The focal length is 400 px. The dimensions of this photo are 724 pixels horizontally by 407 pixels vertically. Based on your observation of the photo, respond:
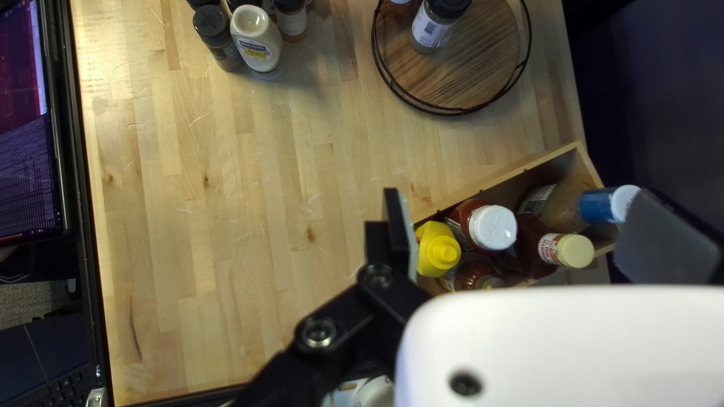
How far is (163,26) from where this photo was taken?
595 millimetres

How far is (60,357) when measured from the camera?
0.747m

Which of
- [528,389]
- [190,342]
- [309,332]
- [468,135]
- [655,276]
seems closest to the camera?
[528,389]

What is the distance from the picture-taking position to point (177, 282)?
0.575 m

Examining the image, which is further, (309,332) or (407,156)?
(407,156)

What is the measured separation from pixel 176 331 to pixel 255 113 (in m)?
0.339

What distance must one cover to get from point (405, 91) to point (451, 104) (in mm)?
73

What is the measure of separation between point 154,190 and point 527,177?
1.800 feet

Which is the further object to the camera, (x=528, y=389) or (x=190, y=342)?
(x=190, y=342)

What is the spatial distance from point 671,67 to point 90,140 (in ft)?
3.041

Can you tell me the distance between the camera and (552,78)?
0.644 meters

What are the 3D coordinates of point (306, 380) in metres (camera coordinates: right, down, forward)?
(-0.011, 0.043, 0.092)

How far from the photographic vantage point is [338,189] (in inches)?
23.72

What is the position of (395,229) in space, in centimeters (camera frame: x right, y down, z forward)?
(1.4, 1.1, 13.4)

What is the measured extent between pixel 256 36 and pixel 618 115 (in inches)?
27.63

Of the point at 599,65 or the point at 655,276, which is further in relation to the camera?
the point at 599,65

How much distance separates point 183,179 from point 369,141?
0.930 feet

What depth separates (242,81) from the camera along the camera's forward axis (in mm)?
600

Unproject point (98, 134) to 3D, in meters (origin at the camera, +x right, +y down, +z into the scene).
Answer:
(-0.373, -0.092, 0.578)

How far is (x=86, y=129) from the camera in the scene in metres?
0.576

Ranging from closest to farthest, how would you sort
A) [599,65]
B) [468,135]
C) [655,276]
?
[655,276]
[468,135]
[599,65]

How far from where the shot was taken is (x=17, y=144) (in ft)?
1.937

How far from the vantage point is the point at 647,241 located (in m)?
0.141
